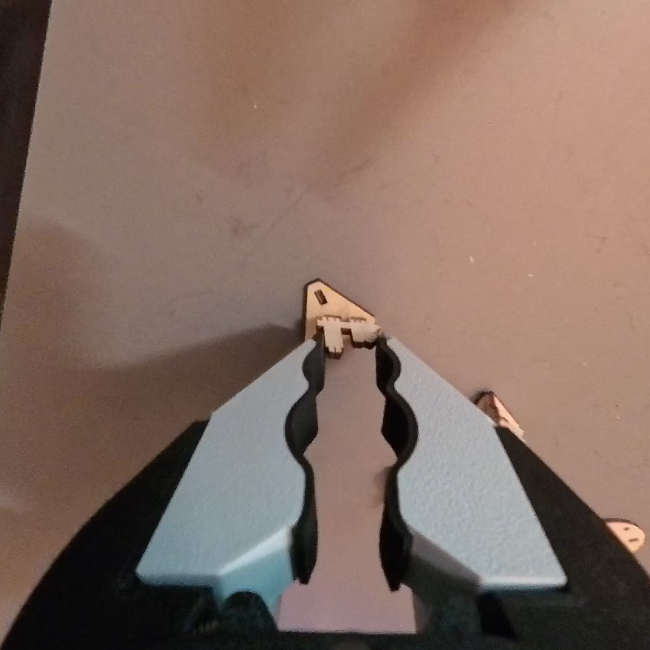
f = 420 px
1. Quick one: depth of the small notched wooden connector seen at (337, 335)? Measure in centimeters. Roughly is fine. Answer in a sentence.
The distance between the camera and the small notched wooden connector seen at (337, 335) comes out to 15cm.
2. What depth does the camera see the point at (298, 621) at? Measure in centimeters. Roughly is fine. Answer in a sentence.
The camera sees the point at (298, 621) at a depth of 31cm.
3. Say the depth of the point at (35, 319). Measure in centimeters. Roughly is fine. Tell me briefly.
Measured from the camera, the point at (35, 319) is 17cm away.
